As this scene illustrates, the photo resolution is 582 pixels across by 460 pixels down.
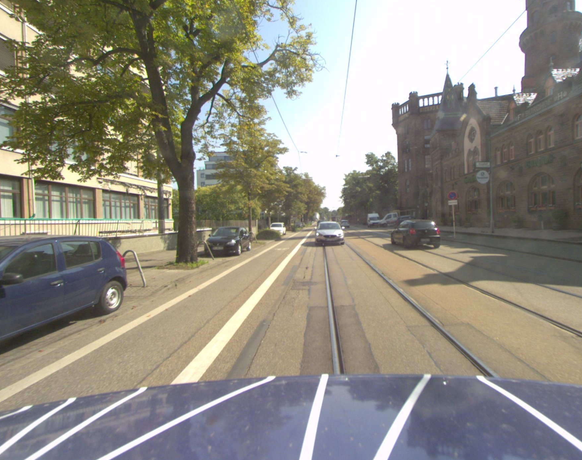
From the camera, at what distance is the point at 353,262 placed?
37.4 ft

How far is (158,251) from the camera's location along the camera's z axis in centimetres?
1719

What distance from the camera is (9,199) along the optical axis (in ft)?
65.5

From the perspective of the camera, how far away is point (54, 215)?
2291 centimetres

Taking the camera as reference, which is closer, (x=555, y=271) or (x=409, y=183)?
(x=555, y=271)

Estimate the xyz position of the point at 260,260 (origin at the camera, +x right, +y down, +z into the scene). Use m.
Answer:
(-1.22, 1.33, 13.81)

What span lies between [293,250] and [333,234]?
3.40 metres

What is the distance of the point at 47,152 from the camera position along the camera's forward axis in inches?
385

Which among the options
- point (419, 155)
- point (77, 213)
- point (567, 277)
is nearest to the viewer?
point (567, 277)

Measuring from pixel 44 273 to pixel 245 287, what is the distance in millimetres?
4076

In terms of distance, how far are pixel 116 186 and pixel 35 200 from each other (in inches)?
287

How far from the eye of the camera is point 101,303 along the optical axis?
6001 millimetres

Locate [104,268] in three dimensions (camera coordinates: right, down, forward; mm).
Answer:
(-3396, 706, 6115)

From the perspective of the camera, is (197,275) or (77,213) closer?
(197,275)

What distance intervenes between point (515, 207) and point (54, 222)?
3349 centimetres

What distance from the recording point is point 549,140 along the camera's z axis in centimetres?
1801

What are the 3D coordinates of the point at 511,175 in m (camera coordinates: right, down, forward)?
(17.57, -4.25, 21.88)

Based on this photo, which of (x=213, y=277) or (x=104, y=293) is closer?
(x=104, y=293)

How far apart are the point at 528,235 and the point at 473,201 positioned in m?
12.1

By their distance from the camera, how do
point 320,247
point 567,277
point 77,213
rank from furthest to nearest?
point 77,213 → point 320,247 → point 567,277

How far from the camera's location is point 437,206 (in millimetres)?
37314

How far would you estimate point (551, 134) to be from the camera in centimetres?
1778

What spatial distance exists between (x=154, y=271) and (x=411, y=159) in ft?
168
